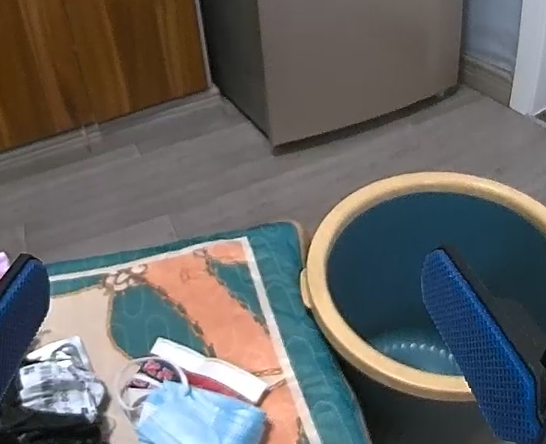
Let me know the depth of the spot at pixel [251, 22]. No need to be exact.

82 centimeters or so.

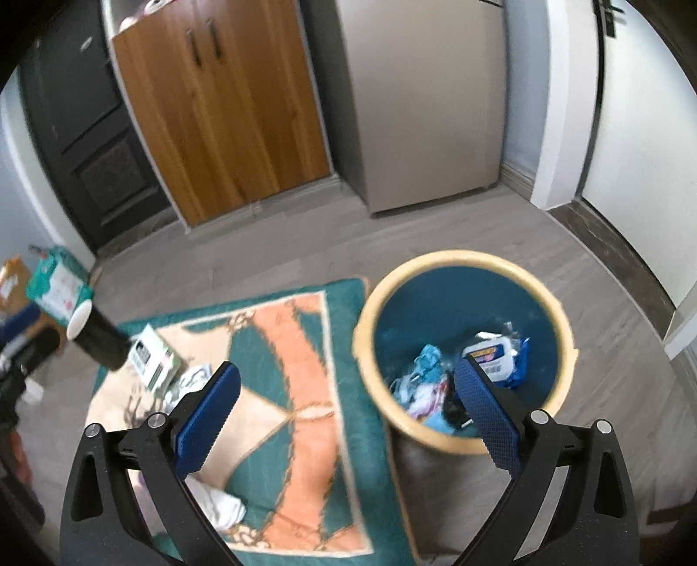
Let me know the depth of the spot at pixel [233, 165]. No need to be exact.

78 centimeters or so.

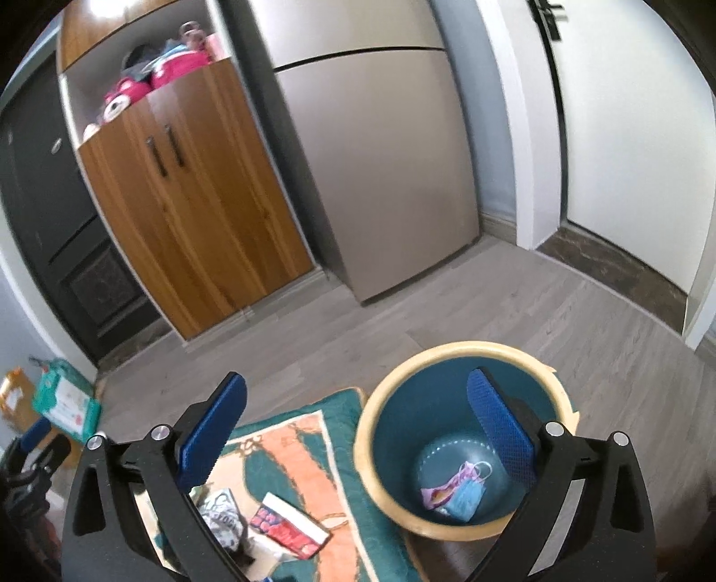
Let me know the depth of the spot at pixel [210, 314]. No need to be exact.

90 centimeters or so.

